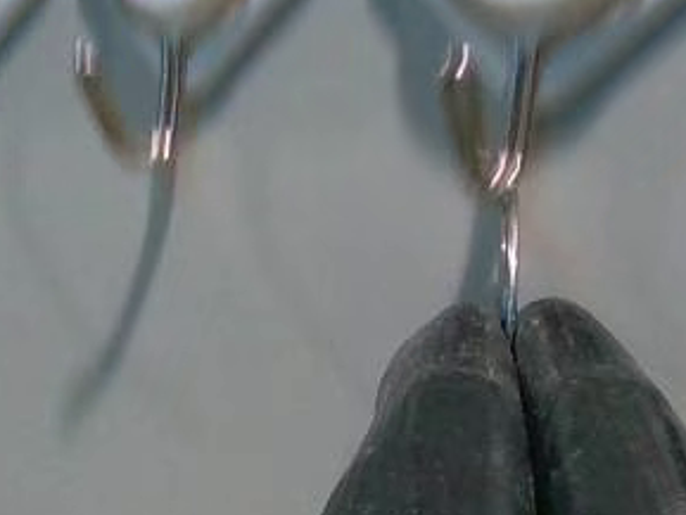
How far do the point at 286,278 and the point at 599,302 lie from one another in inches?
2.05

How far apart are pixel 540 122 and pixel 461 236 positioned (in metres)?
0.019

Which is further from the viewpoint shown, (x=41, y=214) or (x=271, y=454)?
(x=41, y=214)

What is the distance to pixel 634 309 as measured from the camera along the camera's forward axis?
0.392ft

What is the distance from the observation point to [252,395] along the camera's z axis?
0.158m

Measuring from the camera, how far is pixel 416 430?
6.9cm

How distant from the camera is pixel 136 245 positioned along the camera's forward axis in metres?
0.172

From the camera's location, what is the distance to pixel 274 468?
15.5 cm

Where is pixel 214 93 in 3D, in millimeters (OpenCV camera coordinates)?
(-21, -27, 159)

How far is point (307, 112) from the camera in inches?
5.84

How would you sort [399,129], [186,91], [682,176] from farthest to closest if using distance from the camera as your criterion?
[186,91]
[399,129]
[682,176]

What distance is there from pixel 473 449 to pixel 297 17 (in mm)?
97

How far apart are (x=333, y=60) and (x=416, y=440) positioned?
0.088m

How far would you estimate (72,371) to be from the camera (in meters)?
0.183

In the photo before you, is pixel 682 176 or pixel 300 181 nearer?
pixel 682 176

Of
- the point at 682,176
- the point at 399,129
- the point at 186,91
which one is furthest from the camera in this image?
the point at 186,91

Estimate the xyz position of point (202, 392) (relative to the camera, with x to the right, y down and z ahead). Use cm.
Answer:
(-2.3, 2.3, 16.4)

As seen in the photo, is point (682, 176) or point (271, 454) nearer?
point (682, 176)

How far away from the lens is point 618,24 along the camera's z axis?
0.119m

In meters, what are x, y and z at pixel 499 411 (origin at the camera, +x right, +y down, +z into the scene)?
(0.012, 0.012, 0.072)

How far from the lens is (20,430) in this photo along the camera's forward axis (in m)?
0.193

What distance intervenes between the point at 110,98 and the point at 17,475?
0.078 metres
